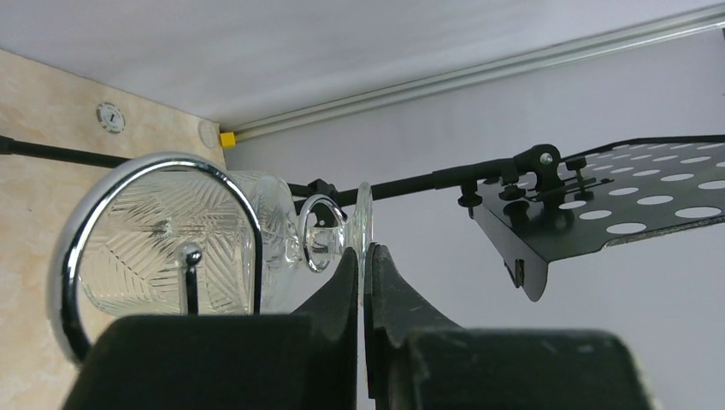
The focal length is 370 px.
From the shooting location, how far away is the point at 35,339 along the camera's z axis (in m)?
0.345

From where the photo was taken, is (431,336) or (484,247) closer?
(431,336)

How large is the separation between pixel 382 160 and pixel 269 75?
0.279 metres

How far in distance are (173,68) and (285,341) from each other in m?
0.556

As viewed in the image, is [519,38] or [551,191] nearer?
[551,191]

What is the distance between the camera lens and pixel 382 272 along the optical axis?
4.36 inches

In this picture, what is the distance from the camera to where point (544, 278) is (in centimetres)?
23.9

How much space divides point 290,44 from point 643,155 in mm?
477

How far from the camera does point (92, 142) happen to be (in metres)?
0.446

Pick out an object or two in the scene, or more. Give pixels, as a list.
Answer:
- wine glass (171, 248)

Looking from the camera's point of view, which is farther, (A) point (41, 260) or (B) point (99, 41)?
(B) point (99, 41)

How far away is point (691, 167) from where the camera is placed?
1.114 feet

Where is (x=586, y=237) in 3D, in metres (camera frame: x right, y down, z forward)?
(0.150, 0.022, 0.252)

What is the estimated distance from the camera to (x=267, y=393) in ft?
0.096

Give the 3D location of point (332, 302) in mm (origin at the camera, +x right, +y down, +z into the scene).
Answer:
(-9, 23, 87)

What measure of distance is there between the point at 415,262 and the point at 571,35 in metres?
0.497

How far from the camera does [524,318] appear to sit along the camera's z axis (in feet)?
2.292

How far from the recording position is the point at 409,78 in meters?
0.702
